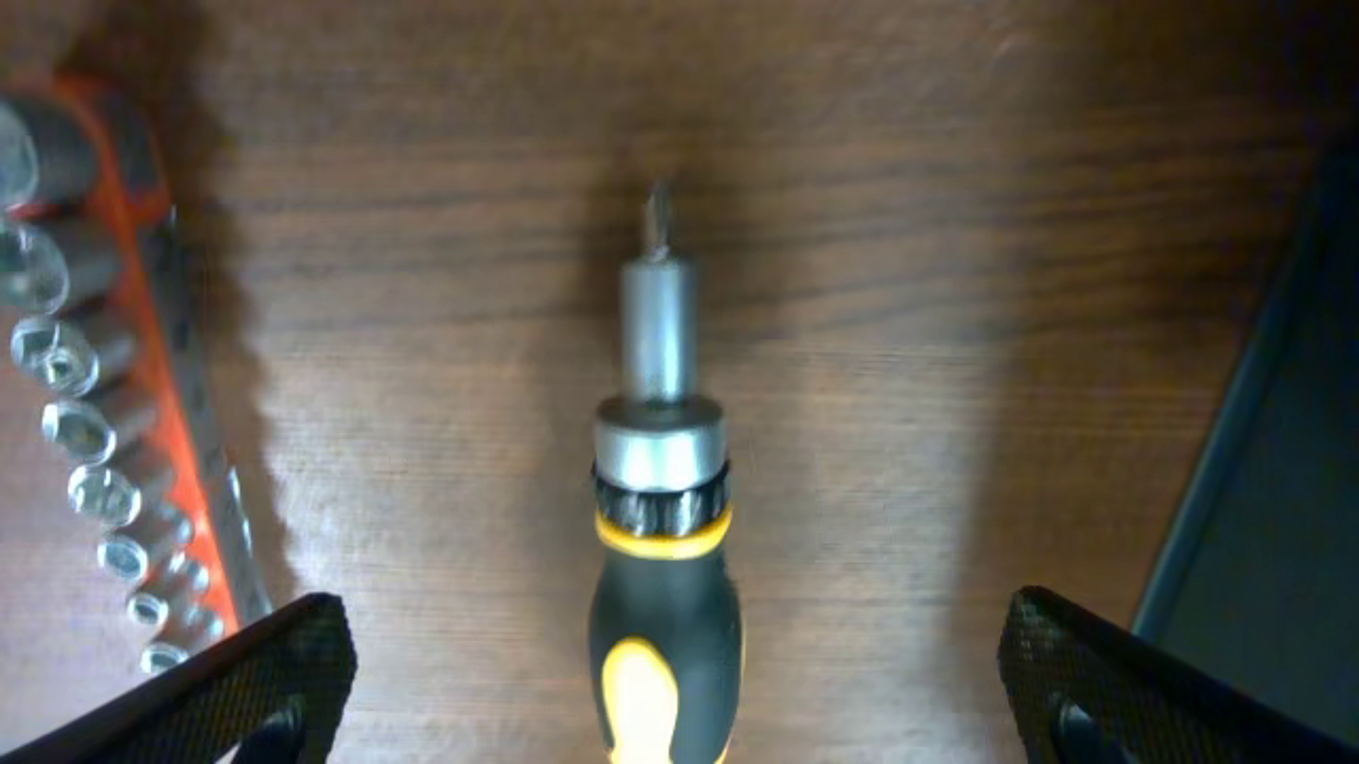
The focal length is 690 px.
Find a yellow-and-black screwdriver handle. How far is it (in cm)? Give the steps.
Pixel: (667, 639)
Edges: (591, 634), (742, 634)
Apparent size = 742 - 591 = 151 px
Actual size ≈ 2.8 cm
Distance from the camera = focal length × actual size / apparent size = 690 × 2.8 / 151 = 12.8 cm
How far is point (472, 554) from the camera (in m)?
0.15
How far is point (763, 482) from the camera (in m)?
0.14
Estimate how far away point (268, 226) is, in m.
0.12
